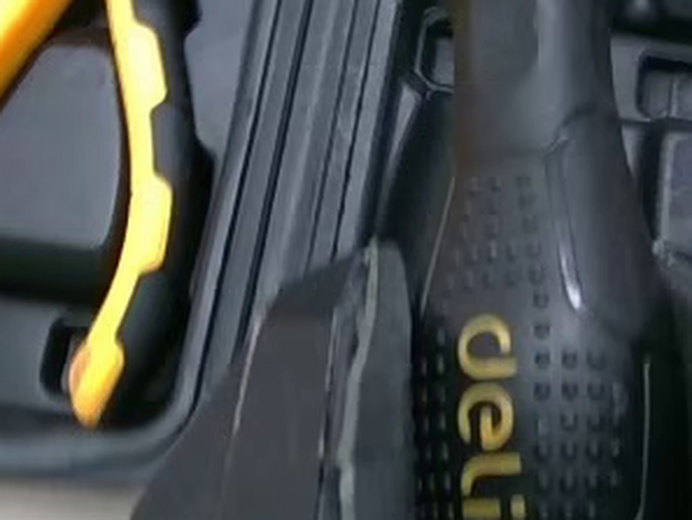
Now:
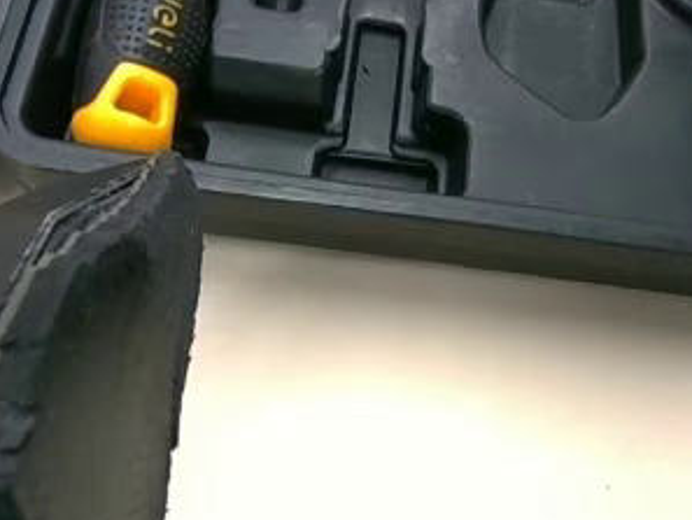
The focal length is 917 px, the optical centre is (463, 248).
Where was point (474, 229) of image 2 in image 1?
out of view
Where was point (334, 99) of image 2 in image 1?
hidden
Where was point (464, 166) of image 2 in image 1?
out of view
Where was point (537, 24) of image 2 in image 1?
out of view
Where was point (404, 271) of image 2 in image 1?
out of view
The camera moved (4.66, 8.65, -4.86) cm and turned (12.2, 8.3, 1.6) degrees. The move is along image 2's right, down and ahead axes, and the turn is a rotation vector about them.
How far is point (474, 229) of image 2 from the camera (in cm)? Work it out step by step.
Match in image 1: out of view, so can't triangulate
Depth ≈ 18.3 cm
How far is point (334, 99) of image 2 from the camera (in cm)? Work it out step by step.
Match in image 1: hidden, so can't triangulate
Depth ≈ 21.1 cm
